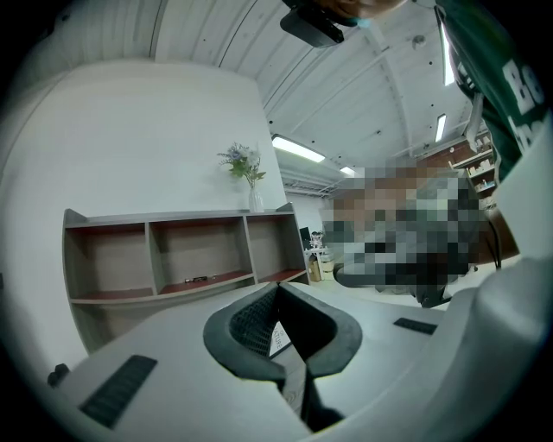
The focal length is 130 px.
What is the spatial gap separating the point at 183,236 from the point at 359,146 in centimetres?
422.9

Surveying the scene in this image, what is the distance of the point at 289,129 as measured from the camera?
7.482 ft

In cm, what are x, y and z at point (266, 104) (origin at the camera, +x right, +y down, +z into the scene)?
(-15.6, -182.2, 165.3)

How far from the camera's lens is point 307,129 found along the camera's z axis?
2.337 meters

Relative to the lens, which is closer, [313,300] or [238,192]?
[313,300]

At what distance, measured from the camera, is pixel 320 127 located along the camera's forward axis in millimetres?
2293

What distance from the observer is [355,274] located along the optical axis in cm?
12.2

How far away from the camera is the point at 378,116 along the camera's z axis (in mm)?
1920

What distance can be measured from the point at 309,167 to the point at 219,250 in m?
3.868

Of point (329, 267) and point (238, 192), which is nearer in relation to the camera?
point (238, 192)

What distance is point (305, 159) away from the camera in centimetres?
333.2

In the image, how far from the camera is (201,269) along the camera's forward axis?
1.546ft

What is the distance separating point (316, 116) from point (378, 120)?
60.29 inches

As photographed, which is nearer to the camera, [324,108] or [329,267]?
[324,108]

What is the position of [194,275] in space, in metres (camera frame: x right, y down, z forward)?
(-0.326, 0.225, 0.450)

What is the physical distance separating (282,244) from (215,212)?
39.2cm

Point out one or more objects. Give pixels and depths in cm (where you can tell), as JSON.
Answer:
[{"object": "bare white wall", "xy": [129, 137]}, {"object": "pale grey shelf", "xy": [161, 259], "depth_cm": 38.7}]

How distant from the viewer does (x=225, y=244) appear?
0.552 metres
